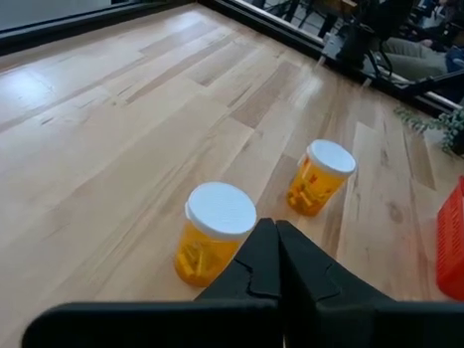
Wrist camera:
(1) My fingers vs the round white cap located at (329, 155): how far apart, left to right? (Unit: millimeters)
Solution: 63 right
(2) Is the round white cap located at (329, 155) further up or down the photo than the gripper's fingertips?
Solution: Up.
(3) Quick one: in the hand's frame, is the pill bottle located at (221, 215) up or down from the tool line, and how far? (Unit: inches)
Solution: 1.3 down
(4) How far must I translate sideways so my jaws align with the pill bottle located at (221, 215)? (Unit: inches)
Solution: 1.1 left
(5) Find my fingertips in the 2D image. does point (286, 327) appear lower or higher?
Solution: Lower.
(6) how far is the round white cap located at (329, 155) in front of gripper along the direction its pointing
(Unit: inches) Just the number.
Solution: 7.5
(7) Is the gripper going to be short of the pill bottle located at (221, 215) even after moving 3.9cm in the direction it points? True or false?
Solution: True.
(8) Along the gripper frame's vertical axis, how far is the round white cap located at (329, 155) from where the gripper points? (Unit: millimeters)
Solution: 23 down
